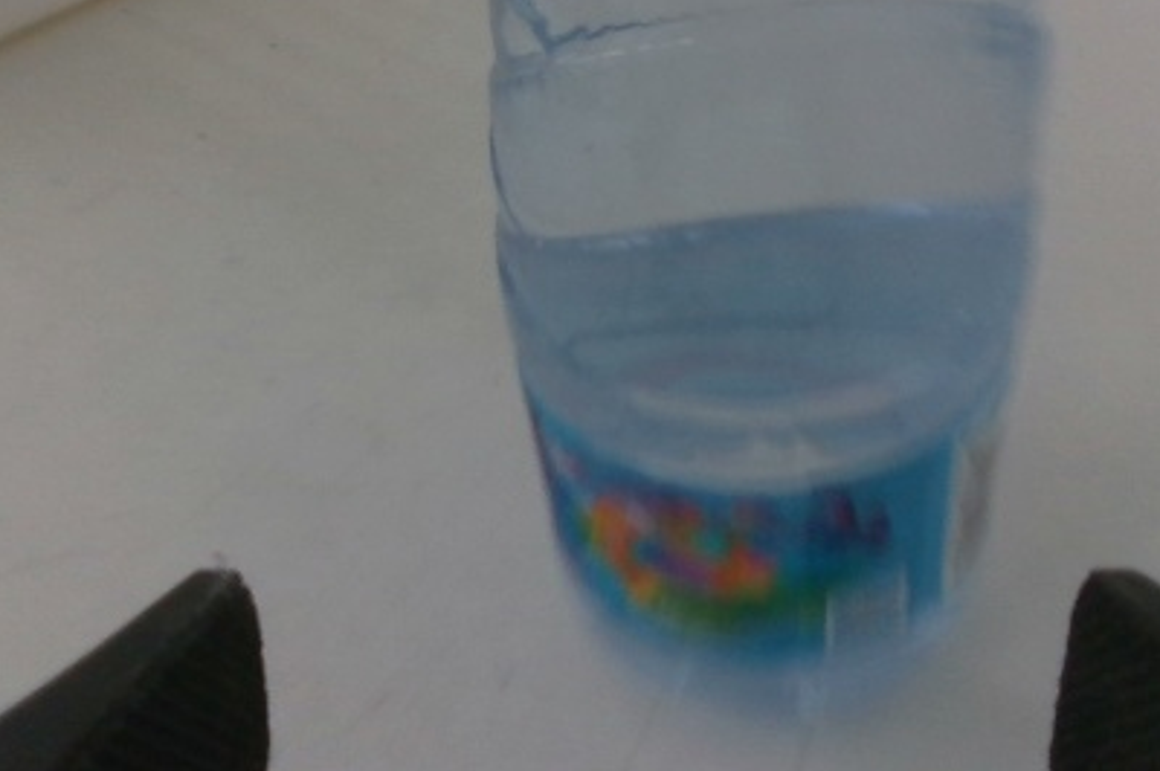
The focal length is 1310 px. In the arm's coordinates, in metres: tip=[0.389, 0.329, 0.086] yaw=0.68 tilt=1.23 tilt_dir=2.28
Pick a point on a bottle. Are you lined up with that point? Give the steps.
Bottle: at (781, 552)
Going straight down, the gripper lands: below the picture
Error right in the picture ≈ 0.016 m
Error up in the picture ≈ 0.055 m
Picture right, in the arm's axes = (cos(yaw), sin(yaw)) = (cos(0.68), sin(0.68)) = (0.778, 0.629)
Picture up, in the arm's axes = (-sin(yaw), cos(yaw)) = (-0.629, 0.778)
Move = error right × picture right + error up × picture up = 0.016 × (0.778, 0.629) + 0.055 × (-0.629, 0.778) = (-0.022, 0.053) m
Target = tip + move = (0.389, 0.329) + (-0.022, 0.053) = (0.367, 0.382) m
Distance to move = √((-0.022)² + 0.053²) = 0.057 m
Lined up (within 0.02 m)? 0.057 ≥ 0.02, so no
